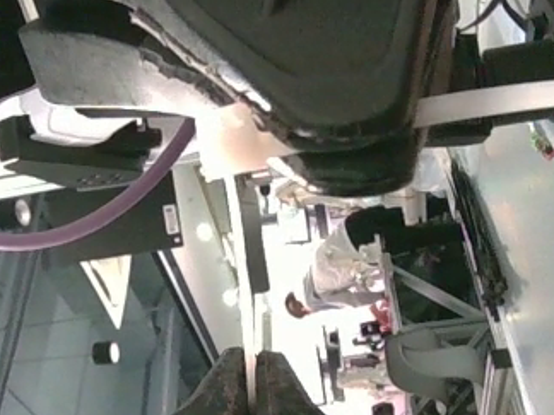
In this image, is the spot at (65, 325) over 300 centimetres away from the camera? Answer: yes
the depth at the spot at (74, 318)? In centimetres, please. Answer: about 419.9 centimetres
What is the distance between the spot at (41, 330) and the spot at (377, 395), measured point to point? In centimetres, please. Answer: about 203.7 centimetres
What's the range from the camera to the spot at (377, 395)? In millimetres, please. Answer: about 3293 millimetres
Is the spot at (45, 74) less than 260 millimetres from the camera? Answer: yes
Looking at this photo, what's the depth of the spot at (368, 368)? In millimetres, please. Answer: about 3308 millimetres
